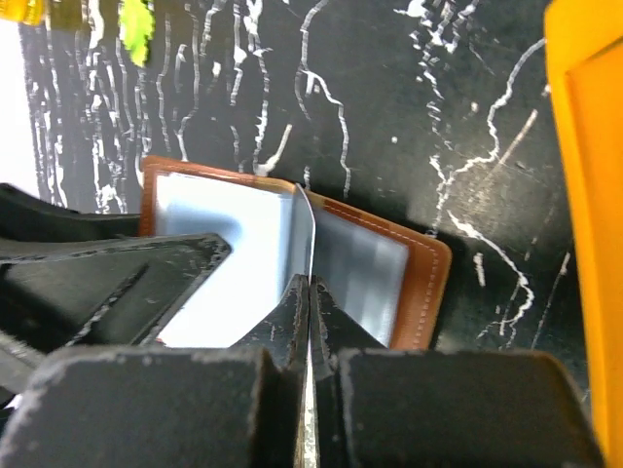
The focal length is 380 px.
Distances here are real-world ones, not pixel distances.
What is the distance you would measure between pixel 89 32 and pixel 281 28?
23.7cm

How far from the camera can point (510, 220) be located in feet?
0.386

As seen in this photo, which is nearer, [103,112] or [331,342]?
[331,342]

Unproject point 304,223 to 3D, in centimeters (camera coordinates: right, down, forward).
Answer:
(-0.5, -0.6, 17.1)

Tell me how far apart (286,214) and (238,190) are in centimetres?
2.6

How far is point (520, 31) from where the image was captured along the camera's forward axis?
108 millimetres

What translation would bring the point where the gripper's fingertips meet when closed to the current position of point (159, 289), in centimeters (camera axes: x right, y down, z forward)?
(-6.5, 0.2, 1.4)

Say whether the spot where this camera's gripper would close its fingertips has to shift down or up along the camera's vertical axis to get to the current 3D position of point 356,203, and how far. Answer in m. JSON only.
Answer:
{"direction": "up", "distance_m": 0.034}

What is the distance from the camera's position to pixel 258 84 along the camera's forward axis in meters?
0.184

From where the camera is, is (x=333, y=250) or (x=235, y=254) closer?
(x=333, y=250)

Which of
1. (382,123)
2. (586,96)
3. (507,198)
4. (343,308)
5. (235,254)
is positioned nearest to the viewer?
(586,96)

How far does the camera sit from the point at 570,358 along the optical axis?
112mm

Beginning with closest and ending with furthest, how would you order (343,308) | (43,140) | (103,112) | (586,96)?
1. (586,96)
2. (343,308)
3. (103,112)
4. (43,140)

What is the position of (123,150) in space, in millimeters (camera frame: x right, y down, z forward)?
(-154, -70, 303)

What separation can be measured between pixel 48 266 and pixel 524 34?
18.3 cm

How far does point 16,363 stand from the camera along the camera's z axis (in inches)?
5.62

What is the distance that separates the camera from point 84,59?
0.327 meters

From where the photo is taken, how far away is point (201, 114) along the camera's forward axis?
22.1 centimetres

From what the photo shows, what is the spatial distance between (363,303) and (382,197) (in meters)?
0.044

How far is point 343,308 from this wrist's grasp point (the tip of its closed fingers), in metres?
0.023

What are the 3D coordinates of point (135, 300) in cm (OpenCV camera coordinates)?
(-7.6, 2.7, 16.1)

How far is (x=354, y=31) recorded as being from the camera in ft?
0.472

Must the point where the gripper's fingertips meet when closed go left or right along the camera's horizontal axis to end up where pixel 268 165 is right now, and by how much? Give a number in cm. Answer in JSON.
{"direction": "left", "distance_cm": 2.2}

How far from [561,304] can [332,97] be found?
11.1 cm

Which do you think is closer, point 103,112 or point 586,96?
point 586,96

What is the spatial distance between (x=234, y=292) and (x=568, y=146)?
0.508ft

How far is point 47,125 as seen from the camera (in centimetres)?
43.2
